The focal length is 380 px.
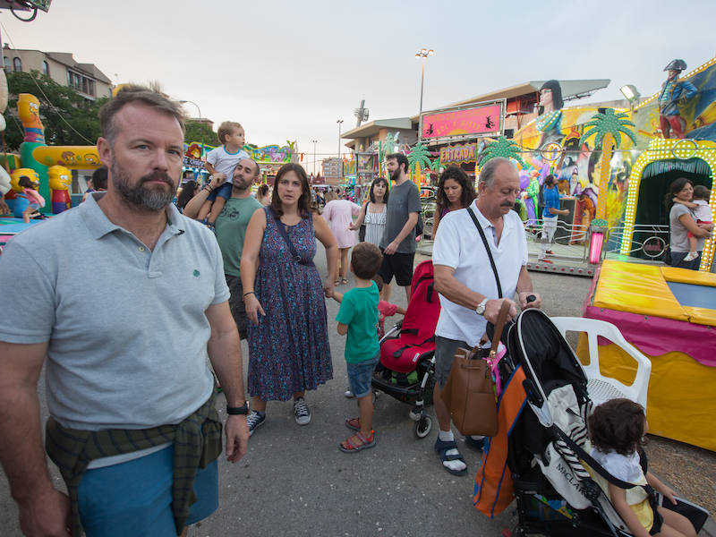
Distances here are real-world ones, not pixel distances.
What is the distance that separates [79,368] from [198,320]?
37cm

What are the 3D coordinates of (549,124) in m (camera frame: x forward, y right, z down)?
(14.70, 7.61, -5.72)

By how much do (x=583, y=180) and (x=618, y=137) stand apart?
2754 mm

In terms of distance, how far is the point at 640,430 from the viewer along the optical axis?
1672 mm

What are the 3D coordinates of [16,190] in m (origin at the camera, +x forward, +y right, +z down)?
(10.09, -8.77, -2.02)

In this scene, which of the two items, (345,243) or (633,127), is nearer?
(345,243)

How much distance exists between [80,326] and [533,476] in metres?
2.12

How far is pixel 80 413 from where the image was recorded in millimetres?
1190

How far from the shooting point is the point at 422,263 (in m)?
3.62

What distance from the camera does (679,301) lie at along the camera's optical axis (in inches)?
131

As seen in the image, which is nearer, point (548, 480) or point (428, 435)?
point (548, 480)

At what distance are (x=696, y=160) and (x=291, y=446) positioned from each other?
9.54 metres

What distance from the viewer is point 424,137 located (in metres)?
20.4

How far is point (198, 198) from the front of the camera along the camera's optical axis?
3504 millimetres

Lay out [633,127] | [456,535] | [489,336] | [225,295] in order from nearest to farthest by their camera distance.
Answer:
[225,295], [456,535], [489,336], [633,127]

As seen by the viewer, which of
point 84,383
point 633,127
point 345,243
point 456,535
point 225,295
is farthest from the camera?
point 633,127

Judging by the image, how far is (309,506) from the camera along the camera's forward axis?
2.31 metres

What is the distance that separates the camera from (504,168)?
2.34 m

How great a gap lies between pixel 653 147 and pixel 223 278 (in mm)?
10347

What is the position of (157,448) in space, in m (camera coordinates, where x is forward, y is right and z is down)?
(1.30, -0.67, 0.60)

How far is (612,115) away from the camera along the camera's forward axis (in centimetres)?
959

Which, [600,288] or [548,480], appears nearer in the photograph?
[548,480]

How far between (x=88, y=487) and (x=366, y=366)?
1841mm
